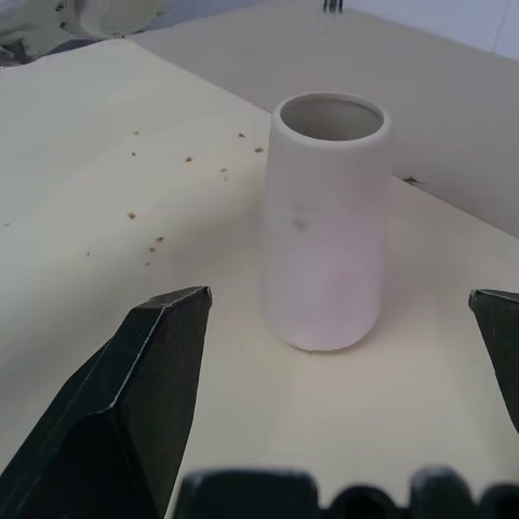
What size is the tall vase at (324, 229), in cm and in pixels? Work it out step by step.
Physical size ≈ 14.6 cm
Edges: (316, 349), (334, 93)
Size in the image = √((334 - 316)² + (349 - 93)²) = 257 px
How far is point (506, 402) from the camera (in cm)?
8.8
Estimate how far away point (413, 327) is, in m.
0.286
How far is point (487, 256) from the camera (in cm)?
34.1
